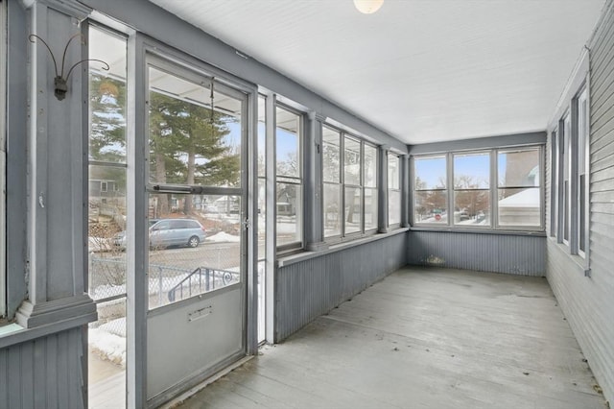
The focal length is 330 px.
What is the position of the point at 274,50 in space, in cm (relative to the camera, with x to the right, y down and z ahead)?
(-28, -133, 287)

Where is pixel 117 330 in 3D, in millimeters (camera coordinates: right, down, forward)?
(-1245, 829, 2193)

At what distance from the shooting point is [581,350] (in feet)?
10.4

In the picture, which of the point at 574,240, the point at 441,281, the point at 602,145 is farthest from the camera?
the point at 441,281

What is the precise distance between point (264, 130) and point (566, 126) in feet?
13.3

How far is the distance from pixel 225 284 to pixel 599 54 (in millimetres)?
3537

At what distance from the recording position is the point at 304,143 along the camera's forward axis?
4.07 m

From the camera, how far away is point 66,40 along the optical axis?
1.81 metres

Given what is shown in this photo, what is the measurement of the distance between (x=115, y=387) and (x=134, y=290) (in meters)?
0.65

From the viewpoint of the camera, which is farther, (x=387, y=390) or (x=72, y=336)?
(x=387, y=390)

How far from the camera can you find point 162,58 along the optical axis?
7.80 feet

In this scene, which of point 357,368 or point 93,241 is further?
point 357,368

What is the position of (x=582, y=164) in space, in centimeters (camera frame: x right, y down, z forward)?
(273, -39, 330)

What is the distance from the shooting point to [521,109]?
474 centimetres

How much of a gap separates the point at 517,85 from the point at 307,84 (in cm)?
236

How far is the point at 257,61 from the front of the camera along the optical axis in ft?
10.1

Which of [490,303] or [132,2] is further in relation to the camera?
[490,303]

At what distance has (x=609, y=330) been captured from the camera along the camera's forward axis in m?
2.32

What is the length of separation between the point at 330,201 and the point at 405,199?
350 centimetres

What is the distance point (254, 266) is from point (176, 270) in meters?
0.80

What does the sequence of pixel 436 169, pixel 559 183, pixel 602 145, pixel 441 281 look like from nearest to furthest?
pixel 602 145 → pixel 559 183 → pixel 441 281 → pixel 436 169

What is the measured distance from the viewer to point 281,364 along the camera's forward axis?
2.98m

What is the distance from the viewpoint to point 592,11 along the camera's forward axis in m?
2.31
